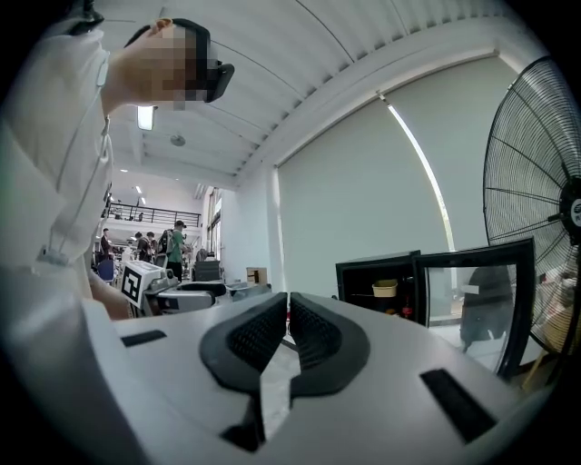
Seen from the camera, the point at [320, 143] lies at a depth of 1546 millimeters.
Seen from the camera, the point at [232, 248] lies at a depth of 2965 millimeters.
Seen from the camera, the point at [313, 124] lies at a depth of 1479 millimeters.
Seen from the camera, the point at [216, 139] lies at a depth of 1884 millimeters.
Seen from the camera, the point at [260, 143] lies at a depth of 2112 millimeters.
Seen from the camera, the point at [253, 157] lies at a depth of 2308 millimeters.
